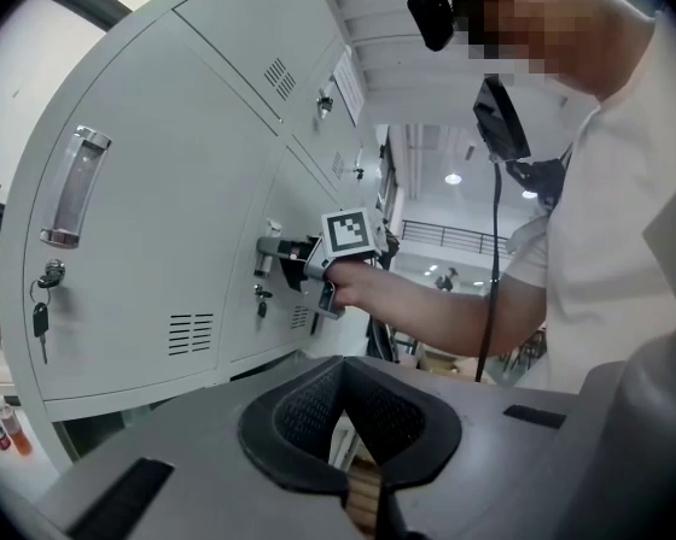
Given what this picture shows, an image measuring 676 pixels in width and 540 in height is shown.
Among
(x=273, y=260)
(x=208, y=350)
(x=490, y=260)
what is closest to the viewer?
(x=208, y=350)

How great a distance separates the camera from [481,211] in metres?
5.33

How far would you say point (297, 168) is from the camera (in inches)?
13.79

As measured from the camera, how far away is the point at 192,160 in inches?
6.66

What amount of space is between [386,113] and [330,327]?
1.82 m

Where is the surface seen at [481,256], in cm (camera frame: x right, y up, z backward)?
(502.6, 46.5, -542.4)

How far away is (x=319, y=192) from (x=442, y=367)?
1.93 metres

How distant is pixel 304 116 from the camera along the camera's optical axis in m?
0.32

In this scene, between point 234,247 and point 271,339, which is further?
point 271,339

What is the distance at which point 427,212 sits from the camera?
6.19 m

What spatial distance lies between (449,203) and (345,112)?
7053 mm

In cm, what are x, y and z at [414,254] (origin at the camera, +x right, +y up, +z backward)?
(279.5, 54.5, -632.9)

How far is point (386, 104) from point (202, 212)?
5.873ft

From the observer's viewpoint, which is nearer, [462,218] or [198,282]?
[198,282]

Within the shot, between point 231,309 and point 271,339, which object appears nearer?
point 231,309

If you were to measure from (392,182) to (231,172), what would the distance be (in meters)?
6.19

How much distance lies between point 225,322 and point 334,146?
0.52 metres

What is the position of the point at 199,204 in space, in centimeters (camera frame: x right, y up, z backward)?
(-18.0, 8.5, -19.6)

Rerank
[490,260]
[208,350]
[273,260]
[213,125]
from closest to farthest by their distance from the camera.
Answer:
[213,125] → [208,350] → [273,260] → [490,260]

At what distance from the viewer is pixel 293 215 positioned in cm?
37.6

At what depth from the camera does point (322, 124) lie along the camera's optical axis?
0.39m

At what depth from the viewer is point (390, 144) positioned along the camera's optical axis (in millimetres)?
4167

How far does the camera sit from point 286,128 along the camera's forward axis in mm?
290
